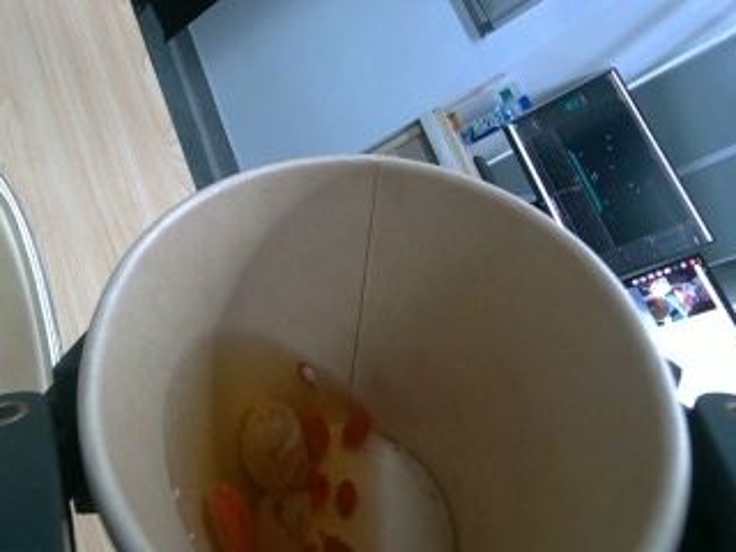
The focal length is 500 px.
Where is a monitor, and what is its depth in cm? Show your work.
Position in the image: (608, 189)
Endpoints: (555, 99), (651, 264)
Apparent size = √((651 − 555)² + (264 − 99)²) = 191 px
Physical size ≈ 59.8 cm
Distance = focal length × physical size / apparent size = 500 × 59.8 / 191 = 156.5 cm
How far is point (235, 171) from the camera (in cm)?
168.9
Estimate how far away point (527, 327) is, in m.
0.09
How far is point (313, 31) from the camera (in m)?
1.56
